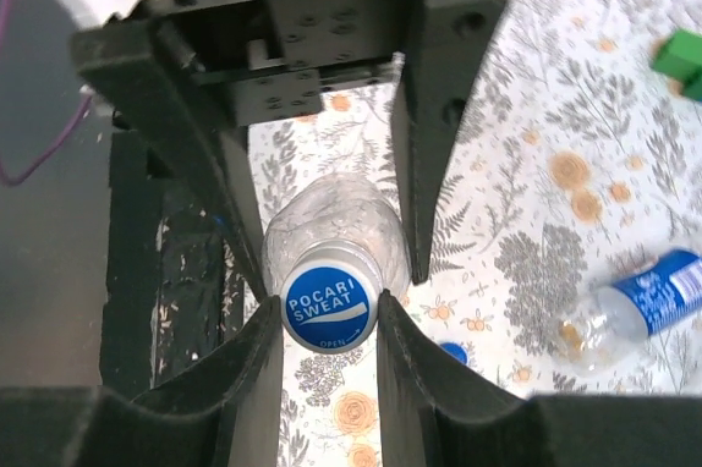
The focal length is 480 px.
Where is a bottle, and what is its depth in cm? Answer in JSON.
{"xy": [610, 323], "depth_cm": 43.0}
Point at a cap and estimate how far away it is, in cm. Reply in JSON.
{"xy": [330, 292], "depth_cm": 13.8}
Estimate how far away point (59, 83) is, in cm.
54.3
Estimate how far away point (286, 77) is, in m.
0.171
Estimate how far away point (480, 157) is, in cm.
50.3
